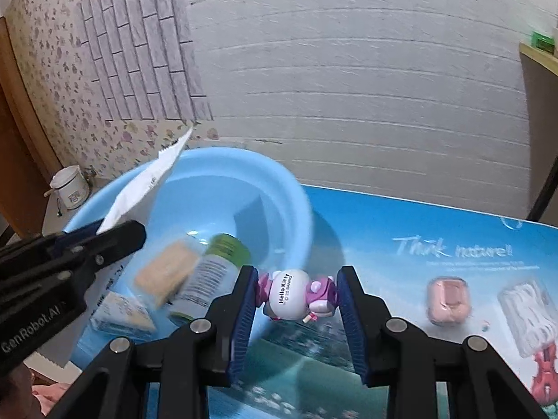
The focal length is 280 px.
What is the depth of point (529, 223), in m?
0.285
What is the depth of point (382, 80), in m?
0.637
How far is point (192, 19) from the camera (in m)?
0.652
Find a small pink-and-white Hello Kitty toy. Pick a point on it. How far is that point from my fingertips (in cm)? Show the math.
Where the fingertips would meet: pixel (298, 276), depth ~ 12.9 cm
Small pink-and-white Hello Kitty toy: pixel (289, 295), depth ~ 10.7 cm
Ahead = object depth - fingertip depth = 10.7 - 12.9 = -2.2 cm
Right of the fingertips ~ -0.4 cm
Down from the fingertips ~ 0.2 cm
Total distance = sqrt(ahead**2 + right**2 + down**2) = sqrt((-2.2)**2 + (-0.4)**2 + 0.2**2) = 2.2 cm
